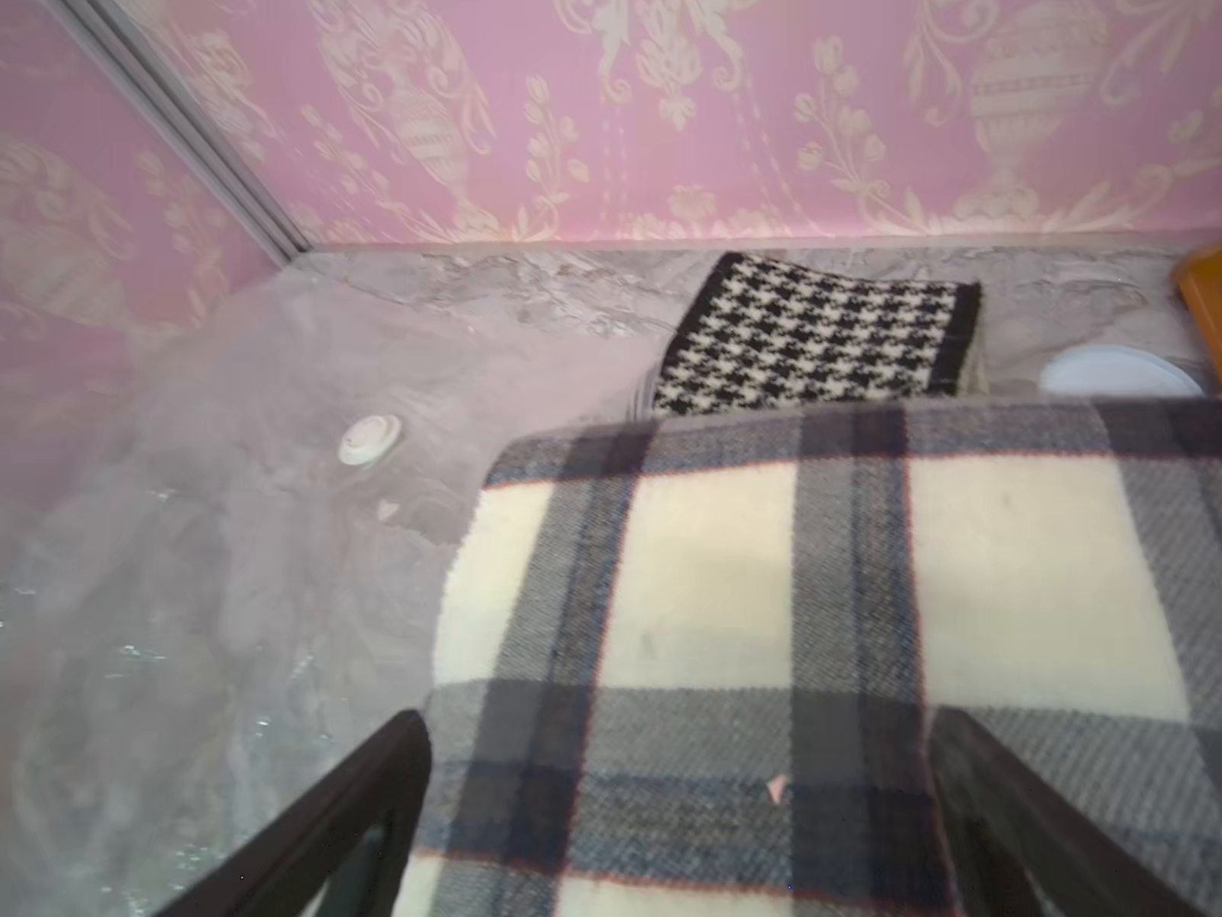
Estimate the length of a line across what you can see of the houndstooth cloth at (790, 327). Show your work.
Actual size ≈ 22.3 cm
Endpoints: (673, 336), (979, 314)
Apparent size = √((979 - 673)² + (336 - 314)²) = 307 px
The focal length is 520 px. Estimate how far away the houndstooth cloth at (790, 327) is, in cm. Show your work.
Distance = focal length × actual size / apparent size = 520 × 22.3 / 307 = 37.8 cm
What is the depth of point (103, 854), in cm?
32.2
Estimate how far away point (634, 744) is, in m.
0.192
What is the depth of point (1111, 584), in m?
0.171
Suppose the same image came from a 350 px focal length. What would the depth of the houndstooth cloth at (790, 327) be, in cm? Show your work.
Distance = focal length × actual size / apparent size = 350 × 22.3 / 307 = 25.4 cm
